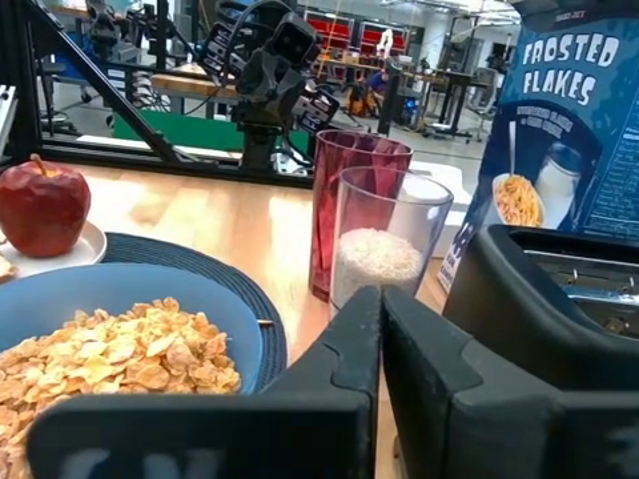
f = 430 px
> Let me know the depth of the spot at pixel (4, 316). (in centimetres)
27.3 centimetres
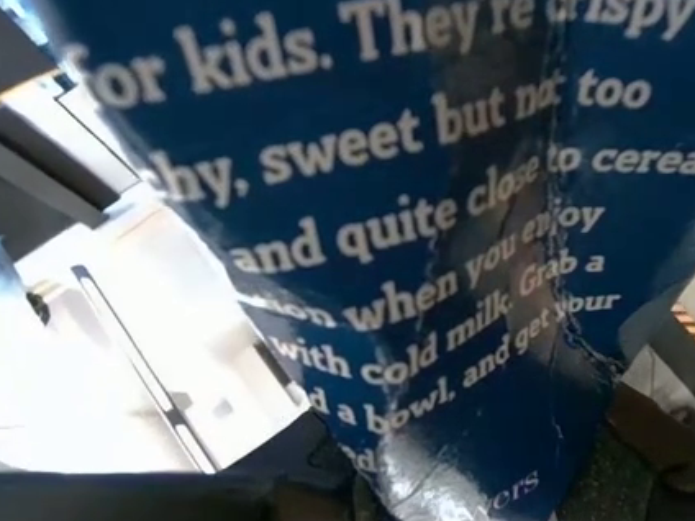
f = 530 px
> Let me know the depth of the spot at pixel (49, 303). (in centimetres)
339.4 centimetres
